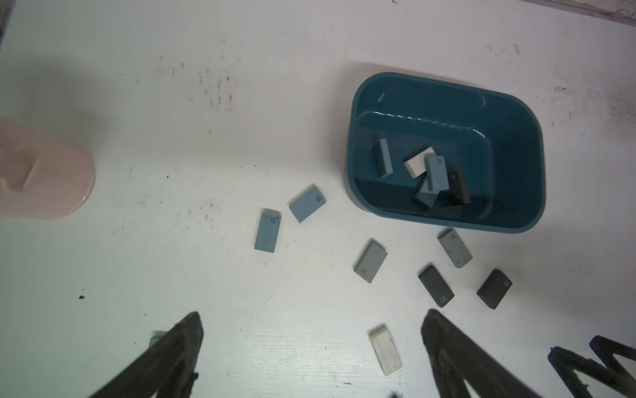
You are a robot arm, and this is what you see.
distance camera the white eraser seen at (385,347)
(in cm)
About 27.6 cm.

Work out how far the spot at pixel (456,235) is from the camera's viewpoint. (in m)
About 0.308 m.

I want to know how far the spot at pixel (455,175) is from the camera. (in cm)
About 30.5 cm.

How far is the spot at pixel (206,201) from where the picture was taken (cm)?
About 28.6 cm.

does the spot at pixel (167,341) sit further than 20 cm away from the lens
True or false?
False.

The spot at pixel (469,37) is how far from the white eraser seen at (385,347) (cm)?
About 46.5 cm.

